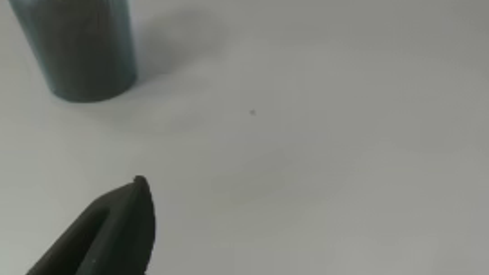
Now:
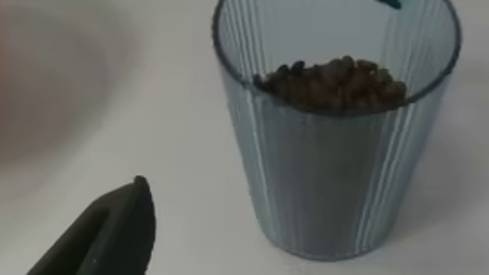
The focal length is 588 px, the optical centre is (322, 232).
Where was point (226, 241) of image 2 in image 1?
[33, 105]
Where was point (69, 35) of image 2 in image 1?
out of view
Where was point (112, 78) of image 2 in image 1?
out of view
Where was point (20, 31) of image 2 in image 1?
out of view
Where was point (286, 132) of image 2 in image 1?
out of view
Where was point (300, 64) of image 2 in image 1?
out of view
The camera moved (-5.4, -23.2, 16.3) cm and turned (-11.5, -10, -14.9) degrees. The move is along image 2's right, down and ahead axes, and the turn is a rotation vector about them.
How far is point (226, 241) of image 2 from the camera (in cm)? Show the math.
Match in image 1: (33, 105)
Lens distortion: small
With the camera's turn undone = (33, 105) rotated by (11.5, 10, 14.9) degrees = (191, -72)
Shift in y = -72 - 241 = -313 px
Pixels from centre = -72 - 232 = -304 px
Depth = (focal length * move down - pixels from centre * move ahead) / shift = (588 * (-23.2) - (-304) * 16.3) / (-313) = (-13641.6 - (-4955.2)) / (-313) = -8686.4 / (-313) = 27.8 cm
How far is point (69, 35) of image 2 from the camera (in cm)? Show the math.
Match in image 1: out of view, so can't triangulate
Depth by eye ~ 34.4 cm
